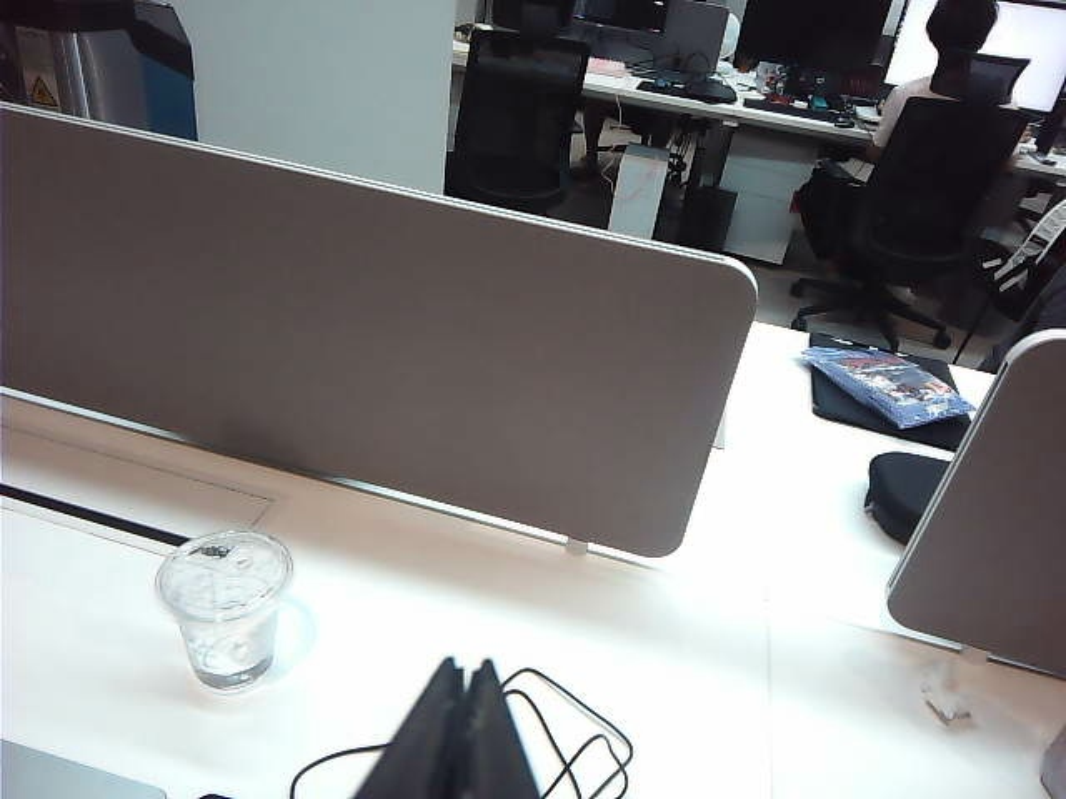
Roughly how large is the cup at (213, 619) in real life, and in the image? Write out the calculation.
Actual span ≈ 11.7 cm
Edge pixels: (200, 679), (233, 531)
Span in pixels = √((233 - 200)² + (679 - 531)²) = 152 px
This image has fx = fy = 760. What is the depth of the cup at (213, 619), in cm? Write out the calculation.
Depth = focal length · actual span / span in pixels = 760 · 11.7 / 152 = 58.5 cm
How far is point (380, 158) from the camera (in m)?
2.299
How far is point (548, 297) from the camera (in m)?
0.654
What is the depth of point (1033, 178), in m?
3.350
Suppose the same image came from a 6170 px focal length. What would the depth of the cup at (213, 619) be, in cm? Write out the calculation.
Depth = focal length · actual span / span in pixels = 6170 · 11.7 / 152 = 474.9 cm
